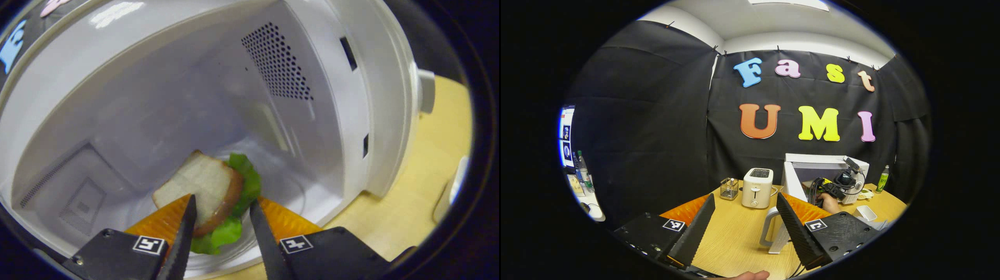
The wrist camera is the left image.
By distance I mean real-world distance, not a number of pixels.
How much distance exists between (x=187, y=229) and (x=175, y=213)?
17 mm

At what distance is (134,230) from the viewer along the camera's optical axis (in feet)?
0.20

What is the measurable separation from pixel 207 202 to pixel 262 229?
2.03 inches

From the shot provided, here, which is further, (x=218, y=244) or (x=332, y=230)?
(x=218, y=244)

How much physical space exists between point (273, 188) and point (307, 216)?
60mm

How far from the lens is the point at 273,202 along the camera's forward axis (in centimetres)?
12.1

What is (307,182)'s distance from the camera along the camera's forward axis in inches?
7.13

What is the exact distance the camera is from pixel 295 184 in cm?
18.6

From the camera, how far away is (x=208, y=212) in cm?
11.3

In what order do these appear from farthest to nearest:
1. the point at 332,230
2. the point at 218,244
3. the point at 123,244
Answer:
the point at 218,244 → the point at 332,230 → the point at 123,244

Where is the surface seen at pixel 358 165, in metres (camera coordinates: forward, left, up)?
(0.134, -0.107, -0.029)

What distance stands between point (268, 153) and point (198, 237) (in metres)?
0.16

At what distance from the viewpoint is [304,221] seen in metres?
0.09

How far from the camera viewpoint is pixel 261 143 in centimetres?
24.8

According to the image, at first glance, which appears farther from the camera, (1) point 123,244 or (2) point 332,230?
(2) point 332,230

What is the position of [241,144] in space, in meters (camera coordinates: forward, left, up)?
(0.272, 0.012, -0.010)

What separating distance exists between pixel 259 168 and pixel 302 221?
139 millimetres

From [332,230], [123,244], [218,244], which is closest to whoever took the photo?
[123,244]

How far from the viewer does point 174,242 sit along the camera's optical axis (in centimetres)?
6.2

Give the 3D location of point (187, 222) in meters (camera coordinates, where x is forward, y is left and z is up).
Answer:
(0.087, 0.036, -0.060)

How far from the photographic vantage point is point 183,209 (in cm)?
10.0

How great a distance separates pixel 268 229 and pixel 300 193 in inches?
4.04
